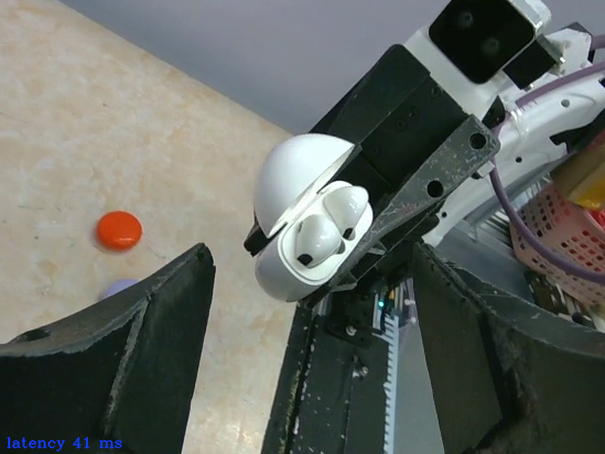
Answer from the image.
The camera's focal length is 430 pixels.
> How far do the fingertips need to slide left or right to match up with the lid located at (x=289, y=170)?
left by 7 millimetres
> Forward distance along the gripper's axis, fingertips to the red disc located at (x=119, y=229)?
203 millimetres
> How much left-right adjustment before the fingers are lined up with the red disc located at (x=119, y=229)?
left by 220 millimetres
